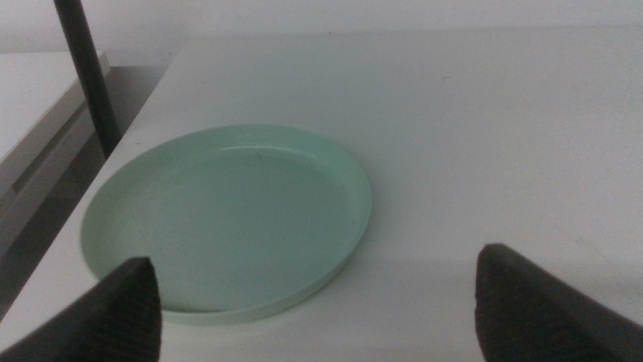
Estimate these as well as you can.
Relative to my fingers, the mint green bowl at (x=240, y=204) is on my left.
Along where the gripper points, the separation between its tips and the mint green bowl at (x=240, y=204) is 229mm.
